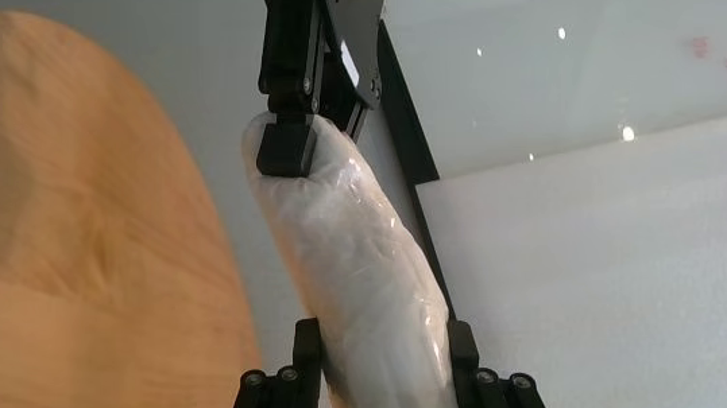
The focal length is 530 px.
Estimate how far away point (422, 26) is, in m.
1.05
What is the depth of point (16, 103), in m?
0.26
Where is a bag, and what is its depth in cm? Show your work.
Location: (356, 263)
Edges: (302, 303), (425, 257)
Apparent size = √((425 - 302)² + (303 - 257)²) = 131 px
True size ≈ 4.2 cm
Distance = focal length · true size / apparent size = 530 · 4.2 / 131 = 17.0 cm
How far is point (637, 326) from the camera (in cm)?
64.7
